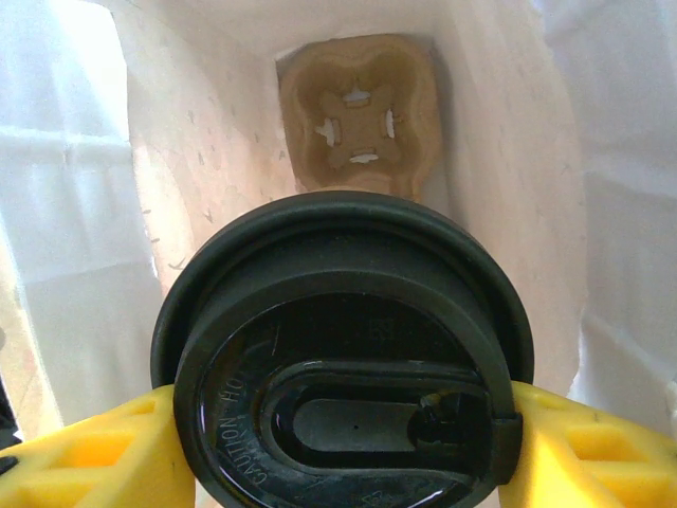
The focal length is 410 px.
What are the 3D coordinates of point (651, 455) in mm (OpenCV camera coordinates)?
(49, 32, 64)

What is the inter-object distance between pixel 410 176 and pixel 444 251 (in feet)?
0.803

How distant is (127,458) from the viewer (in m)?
0.065

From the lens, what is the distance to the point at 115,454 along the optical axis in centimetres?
6.5

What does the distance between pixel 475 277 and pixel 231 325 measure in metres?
0.052

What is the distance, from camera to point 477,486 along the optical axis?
84 mm

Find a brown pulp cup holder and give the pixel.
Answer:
[358, 114]

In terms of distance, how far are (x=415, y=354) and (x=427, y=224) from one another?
0.026 meters

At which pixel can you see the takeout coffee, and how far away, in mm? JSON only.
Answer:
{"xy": [339, 318], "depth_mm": 77}

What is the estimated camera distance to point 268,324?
77 mm

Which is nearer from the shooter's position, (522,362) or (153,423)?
(153,423)

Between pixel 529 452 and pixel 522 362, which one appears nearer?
pixel 529 452

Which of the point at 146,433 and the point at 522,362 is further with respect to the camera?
the point at 522,362

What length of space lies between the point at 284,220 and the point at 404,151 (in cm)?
25.7

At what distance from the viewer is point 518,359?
0.316 feet

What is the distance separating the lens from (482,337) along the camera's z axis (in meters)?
0.075

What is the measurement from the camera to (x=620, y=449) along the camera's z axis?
0.071 m

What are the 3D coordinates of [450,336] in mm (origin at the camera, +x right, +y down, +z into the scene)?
(21, 15, 77)

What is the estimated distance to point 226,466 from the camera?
0.084 m

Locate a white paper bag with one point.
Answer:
[180,159]
